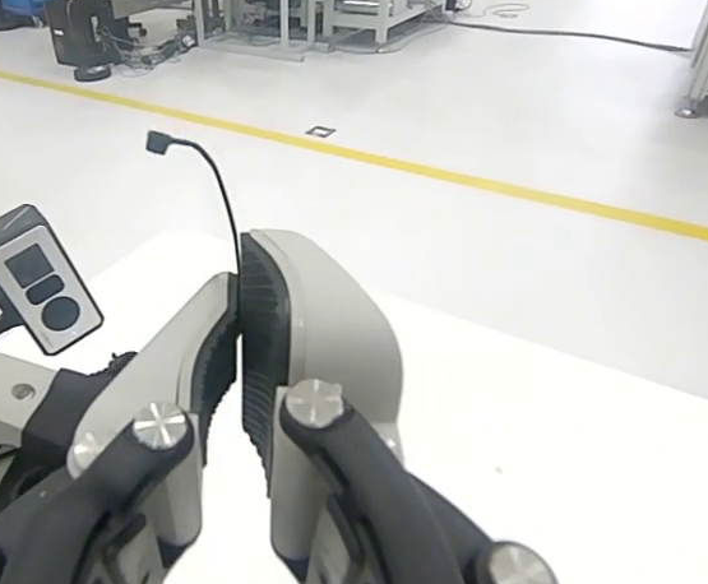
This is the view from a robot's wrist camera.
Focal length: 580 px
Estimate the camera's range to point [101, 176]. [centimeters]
237.1 centimeters.
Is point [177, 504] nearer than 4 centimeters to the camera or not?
no
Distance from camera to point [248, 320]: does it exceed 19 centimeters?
no
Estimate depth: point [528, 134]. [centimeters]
290.2 centimeters or so.
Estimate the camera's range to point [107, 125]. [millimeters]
Its depth is about 2831 millimeters.
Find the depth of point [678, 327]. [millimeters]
The depth is 1825 millimeters.
